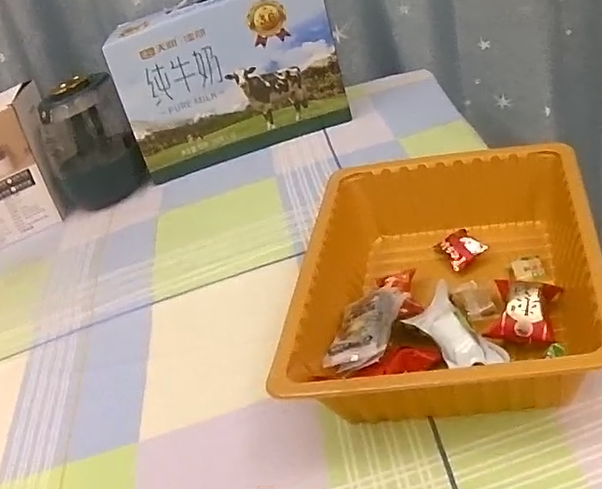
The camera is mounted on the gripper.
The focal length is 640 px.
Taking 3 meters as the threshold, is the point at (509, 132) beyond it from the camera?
no
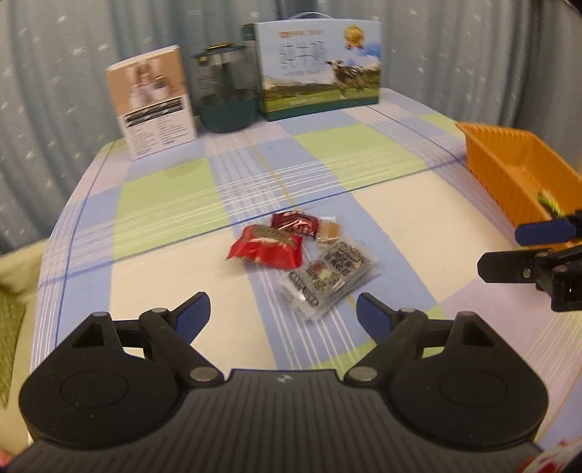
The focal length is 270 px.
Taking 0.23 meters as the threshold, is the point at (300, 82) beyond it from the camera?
yes
